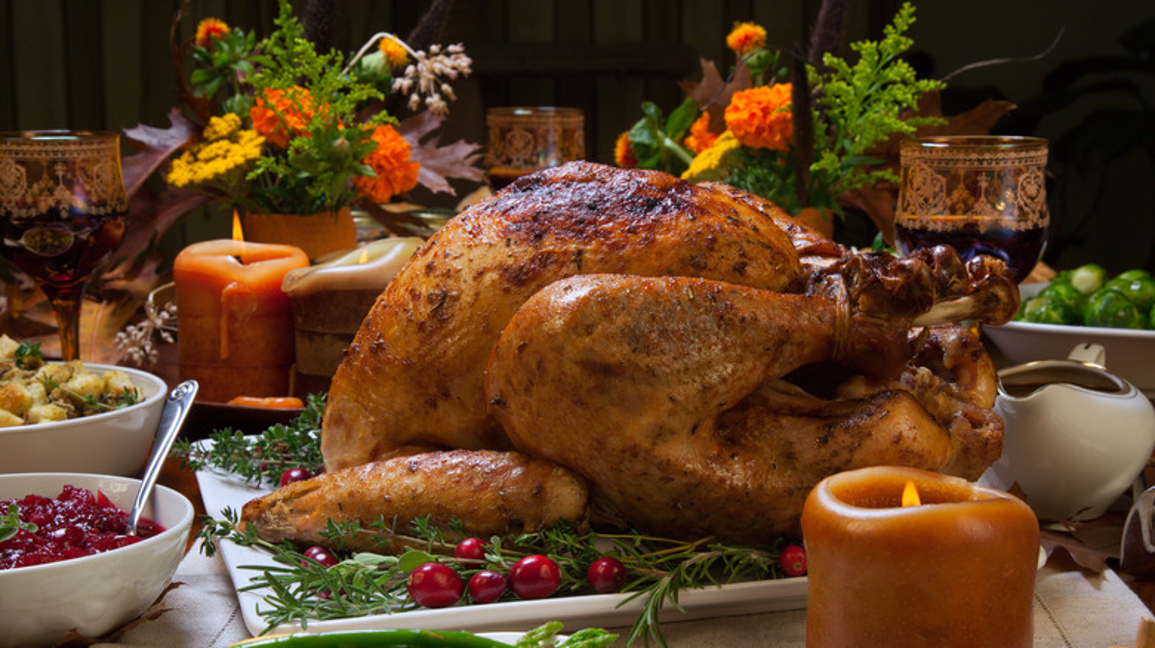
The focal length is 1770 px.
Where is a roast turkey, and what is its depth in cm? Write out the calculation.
Position in the image: (671, 352)
Edges: (357, 335), (991, 370)
Size in the image = √((991 − 357)² + (370 − 335)²) = 635 px
True size ≈ 31.2 cm
Distance = focal length × true size / size in the image = 1770 × 31.2 / 635 = 87.0 cm
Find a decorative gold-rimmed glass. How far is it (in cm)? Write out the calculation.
Position in the image: (975, 197)
Edges: (901, 182), (1049, 212)
Size in the image = √((1049 − 901)² + (212 − 182)²) = 151 px
True size ≈ 9.0 cm
Distance = focal length × true size / size in the image = 1770 × 9.0 / 151 = 105.5 cm
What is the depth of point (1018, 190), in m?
1.052
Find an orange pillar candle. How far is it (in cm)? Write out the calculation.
Position in the image: (236, 317)
Edges: (233, 240), (239, 395)
Size in the image = √((239 − 233)² + (395 − 240)²) = 155 px
True size ≈ 9.6 cm
Distance = focal length × true size / size in the image = 1770 × 9.6 / 155 = 109.6 cm
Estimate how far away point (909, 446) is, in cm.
85.4
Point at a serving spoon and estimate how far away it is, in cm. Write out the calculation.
Position in the image: (163, 444)
Edges: (128, 534), (188, 380)
Size in the image = √((188 − 128)² + (534 − 380)²) = 165 px
True size ≈ 9.0 cm
Distance = focal length × true size / size in the image = 1770 × 9.0 / 165 = 96.5 cm
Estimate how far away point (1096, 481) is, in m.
0.922
